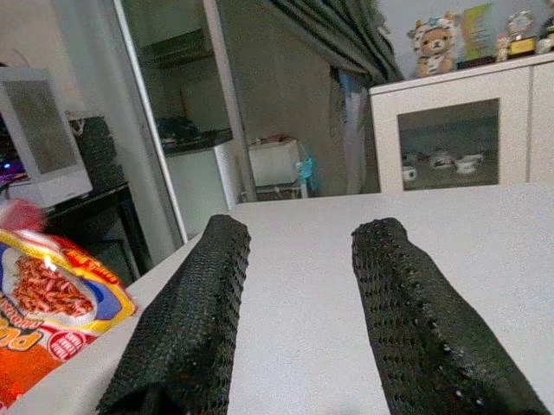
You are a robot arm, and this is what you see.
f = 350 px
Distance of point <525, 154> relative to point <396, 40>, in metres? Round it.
About 0.49 m apart.
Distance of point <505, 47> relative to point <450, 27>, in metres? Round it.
About 0.15 m apart.
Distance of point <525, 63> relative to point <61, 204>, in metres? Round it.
About 1.28 m apart.
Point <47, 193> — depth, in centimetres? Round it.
Approximately 100 cm.
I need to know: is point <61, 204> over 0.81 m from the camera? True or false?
true
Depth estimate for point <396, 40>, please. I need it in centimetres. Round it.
103 cm.
